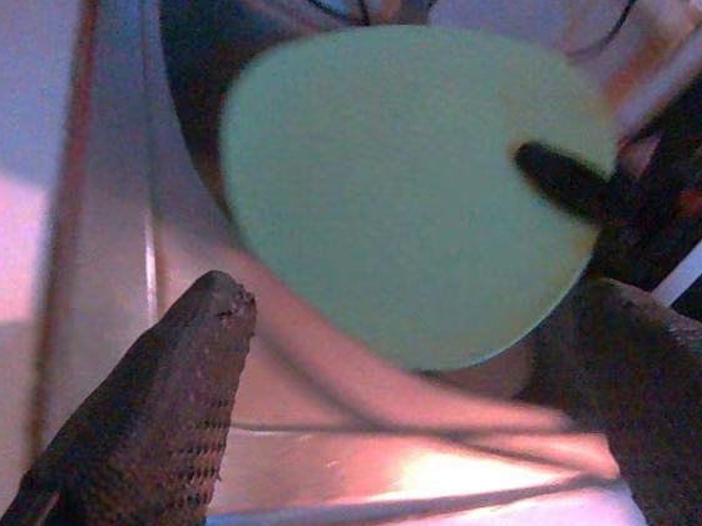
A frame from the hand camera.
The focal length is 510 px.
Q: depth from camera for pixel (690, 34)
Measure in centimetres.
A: 58 centimetres.
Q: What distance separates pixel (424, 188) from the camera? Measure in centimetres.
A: 26 centimetres.
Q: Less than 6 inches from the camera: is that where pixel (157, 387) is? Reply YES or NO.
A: YES.
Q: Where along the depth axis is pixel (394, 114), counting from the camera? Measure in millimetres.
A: 278 millimetres.
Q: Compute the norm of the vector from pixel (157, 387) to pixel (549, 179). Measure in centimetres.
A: 26 centimetres.
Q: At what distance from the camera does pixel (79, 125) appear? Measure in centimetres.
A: 17 centimetres.
